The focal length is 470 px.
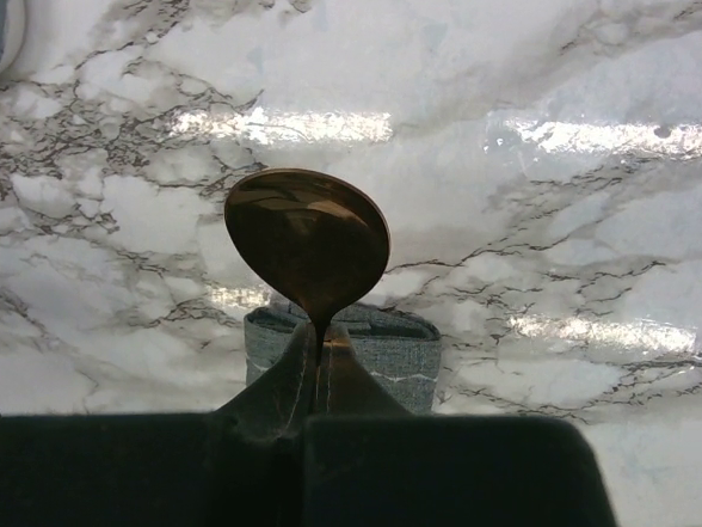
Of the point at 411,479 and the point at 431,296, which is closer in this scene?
the point at 411,479

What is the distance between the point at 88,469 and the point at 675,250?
0.24 m

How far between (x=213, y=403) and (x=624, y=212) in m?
0.24

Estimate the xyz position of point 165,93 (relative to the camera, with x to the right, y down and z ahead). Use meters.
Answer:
(-0.092, -0.084, 0.230)

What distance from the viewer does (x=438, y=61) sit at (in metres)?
0.20

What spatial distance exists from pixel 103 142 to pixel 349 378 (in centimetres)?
21.4

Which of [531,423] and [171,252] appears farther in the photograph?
[171,252]

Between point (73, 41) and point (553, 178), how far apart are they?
0.24m

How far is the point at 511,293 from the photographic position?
0.22m

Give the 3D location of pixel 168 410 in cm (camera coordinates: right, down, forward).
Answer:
(-11.0, 8.9, 28.0)

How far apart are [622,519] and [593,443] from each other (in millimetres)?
47

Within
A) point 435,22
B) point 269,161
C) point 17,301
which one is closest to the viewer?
point 435,22

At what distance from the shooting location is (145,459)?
3.1 centimetres

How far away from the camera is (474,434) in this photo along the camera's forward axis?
3.3 cm

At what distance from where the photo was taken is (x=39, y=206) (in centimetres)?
26.1

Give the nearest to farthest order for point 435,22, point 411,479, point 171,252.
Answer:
point 411,479
point 435,22
point 171,252

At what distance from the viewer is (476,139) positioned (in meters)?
0.21

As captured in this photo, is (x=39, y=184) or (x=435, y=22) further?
(x=39, y=184)

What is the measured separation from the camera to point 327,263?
0.416 ft

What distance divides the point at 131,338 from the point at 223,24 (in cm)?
17.8

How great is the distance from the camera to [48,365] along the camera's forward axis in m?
0.29

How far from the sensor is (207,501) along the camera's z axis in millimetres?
36

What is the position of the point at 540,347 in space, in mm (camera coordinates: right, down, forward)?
(92, 40, 227)
